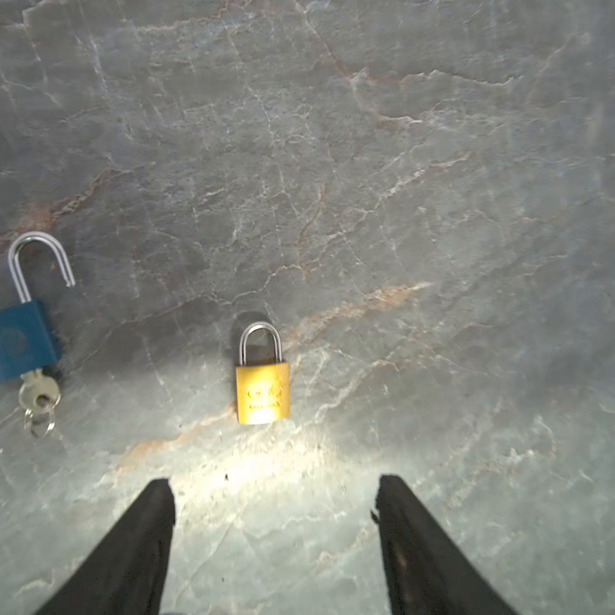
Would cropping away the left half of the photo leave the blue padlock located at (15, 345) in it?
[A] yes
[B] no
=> B
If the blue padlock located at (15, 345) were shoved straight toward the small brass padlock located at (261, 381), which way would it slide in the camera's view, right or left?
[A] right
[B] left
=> A
